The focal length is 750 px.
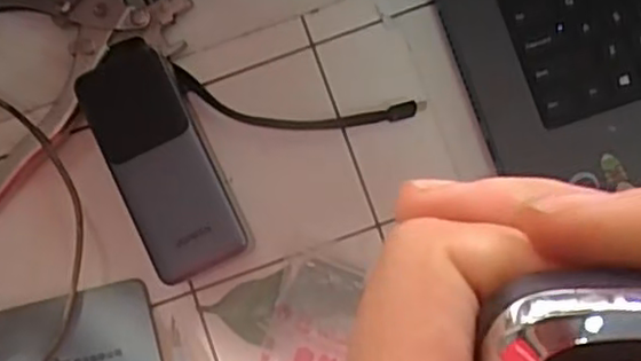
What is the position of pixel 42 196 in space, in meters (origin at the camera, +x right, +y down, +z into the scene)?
(-0.169, 0.010, 0.454)

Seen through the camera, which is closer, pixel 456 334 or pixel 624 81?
pixel 456 334

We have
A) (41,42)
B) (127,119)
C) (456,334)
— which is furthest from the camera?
(41,42)

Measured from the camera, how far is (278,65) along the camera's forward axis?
46.5cm

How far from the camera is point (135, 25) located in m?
0.45

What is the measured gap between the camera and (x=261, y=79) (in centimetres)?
46.4

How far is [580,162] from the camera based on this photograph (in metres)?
0.43

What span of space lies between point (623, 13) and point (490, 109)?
0.09m

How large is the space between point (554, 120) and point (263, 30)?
0.596 feet

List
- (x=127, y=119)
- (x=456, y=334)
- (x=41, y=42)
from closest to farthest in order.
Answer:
(x=456, y=334), (x=127, y=119), (x=41, y=42)

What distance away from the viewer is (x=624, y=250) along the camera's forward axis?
0.11 m

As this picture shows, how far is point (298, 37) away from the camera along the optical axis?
1.529ft

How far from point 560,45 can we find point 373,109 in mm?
114

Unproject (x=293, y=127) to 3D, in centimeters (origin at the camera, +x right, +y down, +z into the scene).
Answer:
(-1.7, -3.2, 46.1)

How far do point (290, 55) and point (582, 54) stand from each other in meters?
0.17

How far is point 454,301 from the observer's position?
109 mm

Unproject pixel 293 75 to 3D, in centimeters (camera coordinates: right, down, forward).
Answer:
(-1.7, -6.5, 46.5)

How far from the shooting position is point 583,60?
441 millimetres

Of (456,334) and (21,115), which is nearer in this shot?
(456,334)

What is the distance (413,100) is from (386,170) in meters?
0.05

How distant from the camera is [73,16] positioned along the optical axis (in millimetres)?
452

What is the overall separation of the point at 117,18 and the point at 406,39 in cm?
17.6

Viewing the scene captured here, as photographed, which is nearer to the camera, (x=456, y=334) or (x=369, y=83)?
(x=456, y=334)
